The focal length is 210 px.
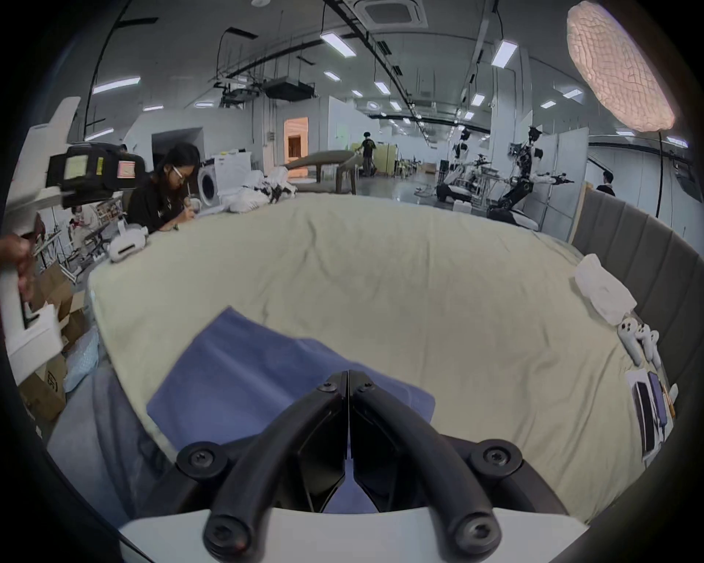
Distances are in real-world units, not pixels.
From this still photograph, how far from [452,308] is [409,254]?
0.605 ft

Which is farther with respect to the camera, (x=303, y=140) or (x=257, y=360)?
(x=303, y=140)

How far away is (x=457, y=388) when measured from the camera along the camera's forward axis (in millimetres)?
188

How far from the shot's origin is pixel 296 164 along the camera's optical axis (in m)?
1.615

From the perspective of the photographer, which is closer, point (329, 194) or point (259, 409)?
point (259, 409)

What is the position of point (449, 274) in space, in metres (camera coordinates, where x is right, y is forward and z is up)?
(0.194, 0.387, 0.015)

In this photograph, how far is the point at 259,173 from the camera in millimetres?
1031

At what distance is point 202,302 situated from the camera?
0.287m

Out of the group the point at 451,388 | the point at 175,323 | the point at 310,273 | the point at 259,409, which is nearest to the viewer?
the point at 259,409

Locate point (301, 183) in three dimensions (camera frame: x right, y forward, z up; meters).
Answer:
(-0.464, 1.750, 0.904)

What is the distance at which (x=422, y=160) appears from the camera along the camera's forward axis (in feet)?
20.080

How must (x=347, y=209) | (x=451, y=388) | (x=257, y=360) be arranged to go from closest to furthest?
(x=451, y=388)
(x=257, y=360)
(x=347, y=209)

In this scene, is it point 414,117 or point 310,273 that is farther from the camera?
point 414,117

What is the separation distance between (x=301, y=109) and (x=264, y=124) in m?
1.398

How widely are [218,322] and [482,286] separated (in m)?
0.460

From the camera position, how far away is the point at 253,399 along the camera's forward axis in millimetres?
173

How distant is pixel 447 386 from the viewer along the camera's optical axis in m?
0.192

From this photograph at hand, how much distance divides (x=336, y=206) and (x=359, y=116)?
24.546 feet

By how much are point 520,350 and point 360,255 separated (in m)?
0.347

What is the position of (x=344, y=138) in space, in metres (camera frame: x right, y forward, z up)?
(-0.291, 6.245, 5.074)

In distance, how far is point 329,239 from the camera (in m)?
0.507

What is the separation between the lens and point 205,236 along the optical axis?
54.8cm

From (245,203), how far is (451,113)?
8009 mm
